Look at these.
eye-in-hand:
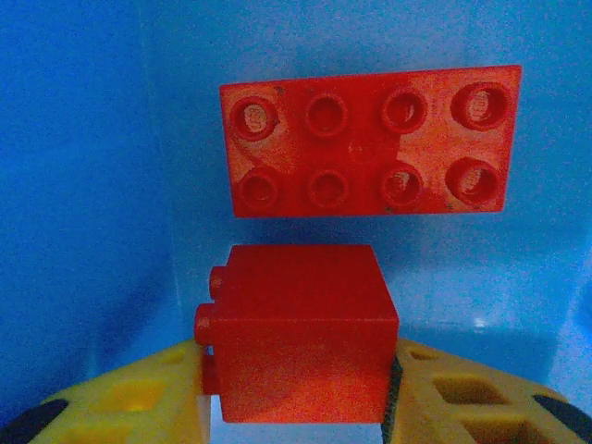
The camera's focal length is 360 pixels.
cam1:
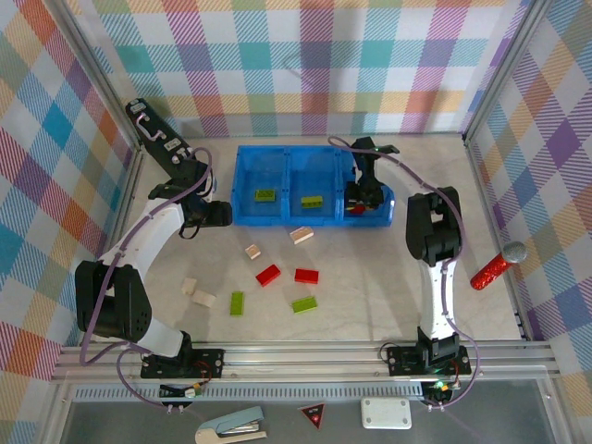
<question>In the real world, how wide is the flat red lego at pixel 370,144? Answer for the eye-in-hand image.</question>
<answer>1.2 inches</answer>
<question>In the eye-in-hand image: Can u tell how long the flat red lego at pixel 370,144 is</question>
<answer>2.5 inches</answer>
